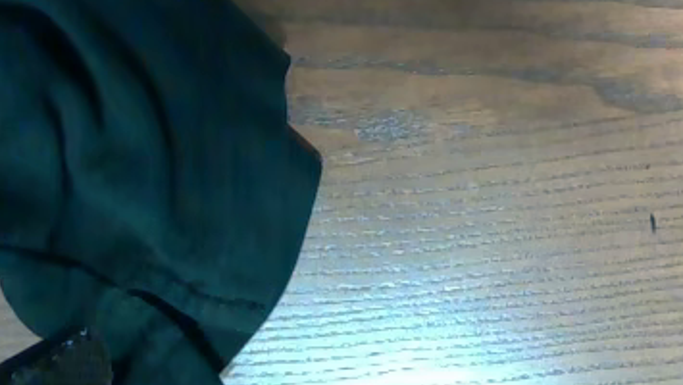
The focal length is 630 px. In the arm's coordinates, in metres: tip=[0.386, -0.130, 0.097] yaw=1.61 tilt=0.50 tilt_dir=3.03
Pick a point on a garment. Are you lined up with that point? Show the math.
Garment: at (31, 126)
Spot straight below the gripper: (363, 252)
Error right in the picture ≈ -0.092 m
Error up in the picture ≈ 0.038 m
Picture right, in the arm's axes = (cos(yaw), sin(yaw)) = (cos(1.61), sin(1.61)) = (-0.039, 0.999)
Picture up, in the arm's axes = (-sin(yaw), cos(yaw)) = (-0.999, -0.039)
Move = error right · picture right + error up · picture up = -0.092 · (-0.039, 0.999) + 0.038 · (-0.999, -0.039) = (-0.034, -0.093) m
New position = tip + move = (0.386, -0.130) + (-0.034, -0.093) = (0.352, -0.223) m
Distance to move = √((-0.034)² + (-0.093)²) = 0.099 m
Lined up (within 0.02 m)? 0.099 ≥ 0.02, so no
